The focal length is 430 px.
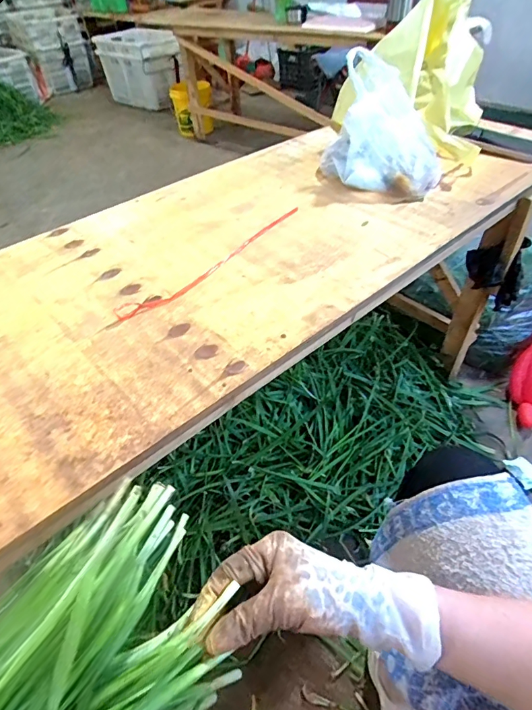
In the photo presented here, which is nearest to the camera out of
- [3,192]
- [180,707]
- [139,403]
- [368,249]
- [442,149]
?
[180,707]

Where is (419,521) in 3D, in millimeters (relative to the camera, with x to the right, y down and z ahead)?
(159, 172, 439)

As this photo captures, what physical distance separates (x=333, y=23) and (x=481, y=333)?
161.5cm

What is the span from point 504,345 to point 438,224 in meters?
0.69

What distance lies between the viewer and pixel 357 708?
70.4cm

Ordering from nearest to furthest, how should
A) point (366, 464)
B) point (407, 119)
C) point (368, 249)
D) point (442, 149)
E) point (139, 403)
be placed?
point (139, 403) < point (368, 249) < point (407, 119) < point (442, 149) < point (366, 464)

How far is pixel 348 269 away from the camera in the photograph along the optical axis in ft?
1.80

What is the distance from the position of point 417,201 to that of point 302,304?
308 mm

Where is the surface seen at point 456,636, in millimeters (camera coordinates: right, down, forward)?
(138, 205, 310)

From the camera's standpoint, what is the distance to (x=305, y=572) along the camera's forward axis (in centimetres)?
30.9

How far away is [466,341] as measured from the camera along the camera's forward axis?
1068mm

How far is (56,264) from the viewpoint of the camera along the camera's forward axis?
23.38 inches

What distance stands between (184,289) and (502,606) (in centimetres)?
44.4

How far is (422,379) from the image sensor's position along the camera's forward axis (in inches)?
44.31

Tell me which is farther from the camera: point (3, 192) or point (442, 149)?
point (3, 192)

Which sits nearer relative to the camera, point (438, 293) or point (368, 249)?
point (368, 249)

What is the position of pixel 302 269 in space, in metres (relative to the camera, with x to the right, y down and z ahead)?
(0.047, -0.112, 0.555)

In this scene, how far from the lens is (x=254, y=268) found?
0.56 metres

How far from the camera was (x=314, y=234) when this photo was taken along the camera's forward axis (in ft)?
1.99

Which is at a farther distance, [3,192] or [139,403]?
[3,192]

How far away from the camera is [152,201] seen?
0.73 meters

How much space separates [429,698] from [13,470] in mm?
437

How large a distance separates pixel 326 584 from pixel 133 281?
41.7 cm
